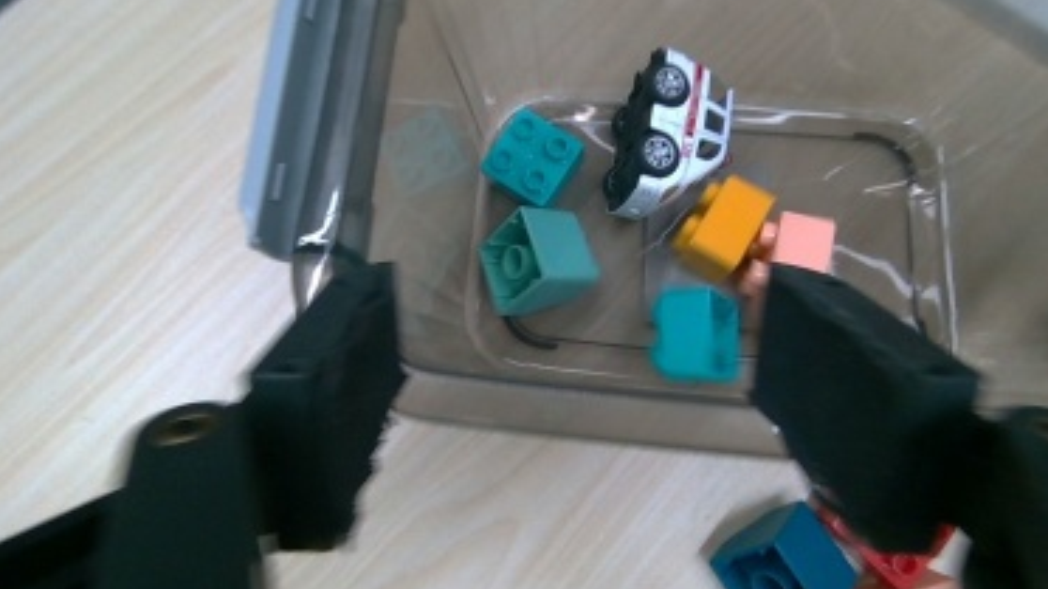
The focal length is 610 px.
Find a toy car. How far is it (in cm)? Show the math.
Location: (669, 128)
Edges: (660, 203), (682, 55)
Span in the image = sqrt((682 - 660)^2 + (203 - 55)^2) = 150 px
True span: about 5.8 cm
Depth = focal length * true span / span in the image = 610 * 5.8 / 150 = 23.6 cm
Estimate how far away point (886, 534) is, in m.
0.07
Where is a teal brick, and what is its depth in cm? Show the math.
Location: (542, 269)
Edges: (486, 274), (588, 240)
Span in the image = sqrt((588 - 486)^2 + (274 - 240)^2) = 108 px
True span: about 4.3 cm
Depth = focal length * true span / span in the image = 610 * 4.3 / 108 = 24.3 cm
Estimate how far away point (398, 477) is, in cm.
24.8
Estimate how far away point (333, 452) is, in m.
0.07
